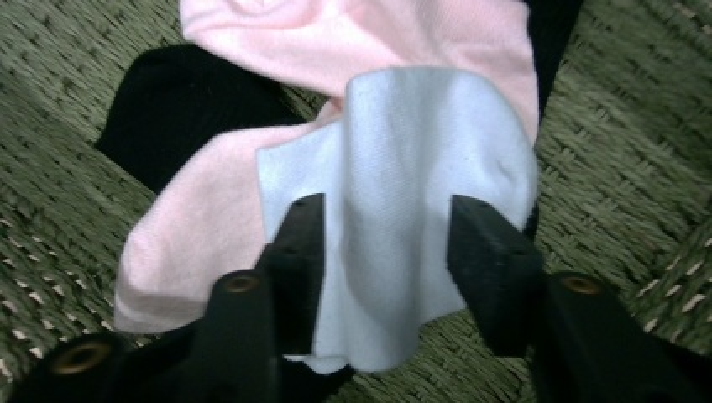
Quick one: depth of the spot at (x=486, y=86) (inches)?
About 4.7 inches from the camera.
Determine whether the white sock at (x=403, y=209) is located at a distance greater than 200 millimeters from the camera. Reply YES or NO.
NO.
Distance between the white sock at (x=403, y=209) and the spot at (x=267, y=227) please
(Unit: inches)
Just about 2.1 inches.
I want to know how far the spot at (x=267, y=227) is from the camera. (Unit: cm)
About 12.9 centimeters.
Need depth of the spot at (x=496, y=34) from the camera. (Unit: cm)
About 13.9 centimeters.
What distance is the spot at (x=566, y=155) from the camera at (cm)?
Around 15.4 centimeters.
